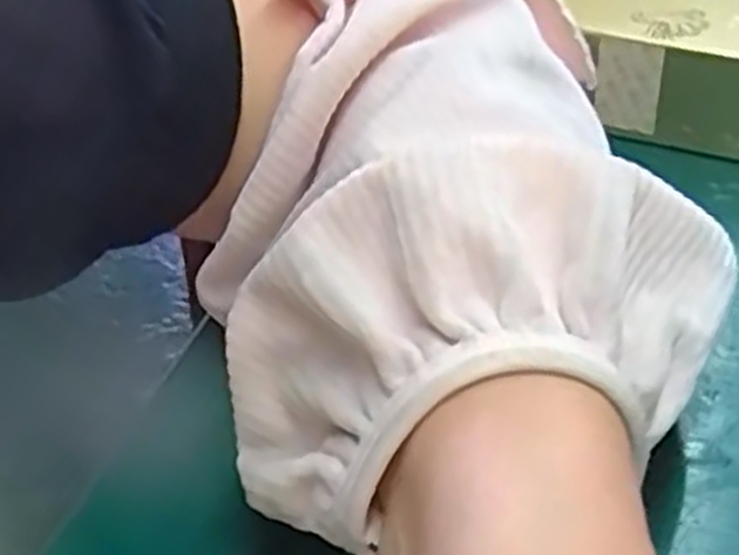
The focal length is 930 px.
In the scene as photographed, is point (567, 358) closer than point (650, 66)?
Yes

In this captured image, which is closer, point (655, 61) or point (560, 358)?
point (560, 358)

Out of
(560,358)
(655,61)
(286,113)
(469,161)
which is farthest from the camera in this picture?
(655,61)

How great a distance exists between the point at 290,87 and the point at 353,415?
0.338ft

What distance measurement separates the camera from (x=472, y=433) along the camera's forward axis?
16.0cm

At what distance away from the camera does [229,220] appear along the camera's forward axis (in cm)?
26.5

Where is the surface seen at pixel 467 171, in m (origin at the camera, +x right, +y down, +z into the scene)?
(0.021, -0.021, 0.196)

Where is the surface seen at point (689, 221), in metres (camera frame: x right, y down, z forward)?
(0.075, -0.013, 0.214)

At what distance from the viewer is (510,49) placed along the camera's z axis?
26.1cm

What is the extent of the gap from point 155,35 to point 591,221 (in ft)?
0.38

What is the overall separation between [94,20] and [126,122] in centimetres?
2.4

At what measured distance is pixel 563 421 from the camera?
0.528 feet

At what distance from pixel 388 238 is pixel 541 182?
1.35 inches

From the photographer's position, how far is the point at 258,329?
0.728ft

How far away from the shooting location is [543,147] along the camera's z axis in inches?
7.94

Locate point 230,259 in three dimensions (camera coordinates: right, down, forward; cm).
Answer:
(-3.8, -0.4, 27.1)

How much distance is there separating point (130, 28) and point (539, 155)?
104mm

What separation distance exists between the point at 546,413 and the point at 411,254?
0.05m

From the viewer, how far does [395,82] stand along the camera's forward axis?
252 millimetres

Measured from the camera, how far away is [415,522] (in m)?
0.16

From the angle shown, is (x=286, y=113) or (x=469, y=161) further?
(x=286, y=113)

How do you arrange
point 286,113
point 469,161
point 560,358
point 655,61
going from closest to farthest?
point 560,358
point 469,161
point 286,113
point 655,61

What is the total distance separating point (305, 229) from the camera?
212 millimetres
